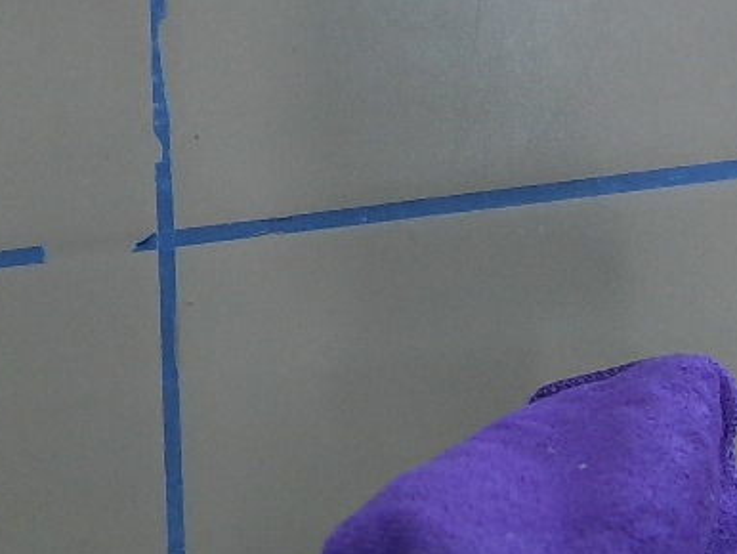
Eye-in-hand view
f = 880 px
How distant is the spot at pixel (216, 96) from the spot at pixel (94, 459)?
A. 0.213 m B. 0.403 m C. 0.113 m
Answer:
A
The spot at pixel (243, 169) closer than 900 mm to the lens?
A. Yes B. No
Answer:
A
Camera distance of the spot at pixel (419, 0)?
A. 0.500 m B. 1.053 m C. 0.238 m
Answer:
A
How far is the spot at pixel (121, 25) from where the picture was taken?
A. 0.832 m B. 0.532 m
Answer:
B
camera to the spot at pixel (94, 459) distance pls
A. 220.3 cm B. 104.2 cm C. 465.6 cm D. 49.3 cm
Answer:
D
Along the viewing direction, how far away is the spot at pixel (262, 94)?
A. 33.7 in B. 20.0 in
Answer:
B
